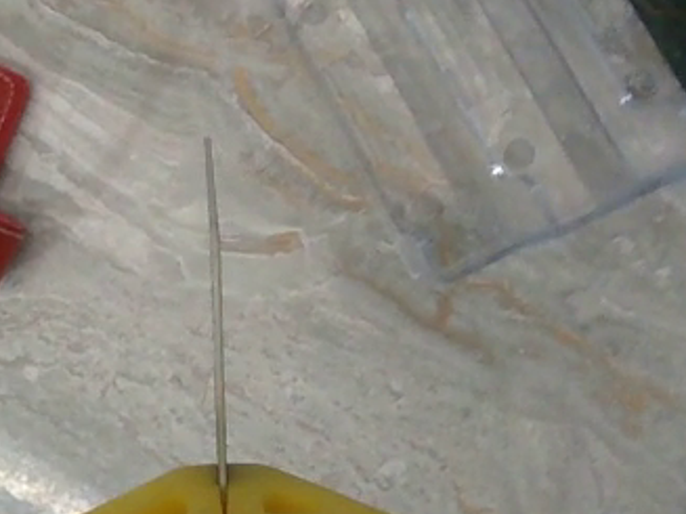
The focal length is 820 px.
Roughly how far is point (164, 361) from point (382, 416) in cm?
6.2

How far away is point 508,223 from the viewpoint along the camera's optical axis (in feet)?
0.73

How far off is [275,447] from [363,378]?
0.03 metres

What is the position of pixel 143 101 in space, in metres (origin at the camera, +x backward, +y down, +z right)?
(-0.231, -0.045, -0.058)

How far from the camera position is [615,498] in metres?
0.22

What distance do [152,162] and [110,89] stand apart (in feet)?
0.08

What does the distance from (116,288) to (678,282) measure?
14.9 cm

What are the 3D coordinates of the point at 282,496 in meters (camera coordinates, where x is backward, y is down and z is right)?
(-0.085, 0.024, -0.006)

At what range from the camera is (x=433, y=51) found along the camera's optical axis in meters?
0.22

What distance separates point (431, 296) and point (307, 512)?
0.15 metres

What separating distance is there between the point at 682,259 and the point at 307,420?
0.10 m

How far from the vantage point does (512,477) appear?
0.739 ft

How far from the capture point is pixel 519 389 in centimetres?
22.5

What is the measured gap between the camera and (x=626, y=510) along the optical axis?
0.732ft

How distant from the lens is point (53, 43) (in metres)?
0.23

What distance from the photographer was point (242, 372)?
230 millimetres

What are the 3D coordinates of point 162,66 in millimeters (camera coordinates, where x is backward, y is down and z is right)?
(-231, -55, -52)

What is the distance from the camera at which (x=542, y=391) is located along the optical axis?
22.4 cm
